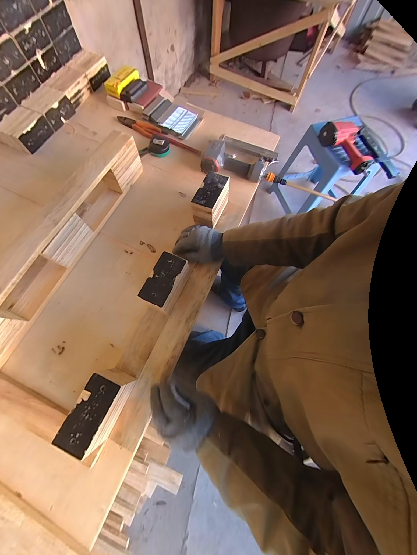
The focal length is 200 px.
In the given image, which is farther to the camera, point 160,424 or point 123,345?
point 123,345

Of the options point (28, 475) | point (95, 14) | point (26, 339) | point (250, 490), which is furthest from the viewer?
point (95, 14)

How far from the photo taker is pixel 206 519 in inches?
33.27

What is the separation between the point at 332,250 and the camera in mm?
320

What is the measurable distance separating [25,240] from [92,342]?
0.266 metres

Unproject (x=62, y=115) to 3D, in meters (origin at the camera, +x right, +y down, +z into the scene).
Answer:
(-0.495, -0.549, 0.683)

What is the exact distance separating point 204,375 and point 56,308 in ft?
1.313

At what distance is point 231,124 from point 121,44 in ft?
2.526

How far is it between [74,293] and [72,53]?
2.797 feet

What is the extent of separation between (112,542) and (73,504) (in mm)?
612

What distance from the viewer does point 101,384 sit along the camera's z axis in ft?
1.163

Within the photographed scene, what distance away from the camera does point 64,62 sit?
2.267 ft

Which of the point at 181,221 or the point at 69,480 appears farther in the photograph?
the point at 181,221

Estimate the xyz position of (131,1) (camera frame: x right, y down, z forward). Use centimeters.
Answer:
(-33.9, -121.1, 88.1)

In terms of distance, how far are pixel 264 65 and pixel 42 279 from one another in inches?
96.66

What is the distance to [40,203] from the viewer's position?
1.938 ft

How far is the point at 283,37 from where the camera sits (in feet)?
5.003

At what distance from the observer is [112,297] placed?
1.676 ft

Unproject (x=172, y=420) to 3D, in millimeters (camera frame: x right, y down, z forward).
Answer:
(-59, 235, 330)

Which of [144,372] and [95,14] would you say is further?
[95,14]

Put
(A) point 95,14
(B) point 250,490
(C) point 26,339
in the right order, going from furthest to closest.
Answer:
(A) point 95,14 → (C) point 26,339 → (B) point 250,490

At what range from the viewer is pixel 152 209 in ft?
2.053

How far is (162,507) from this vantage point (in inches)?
33.19
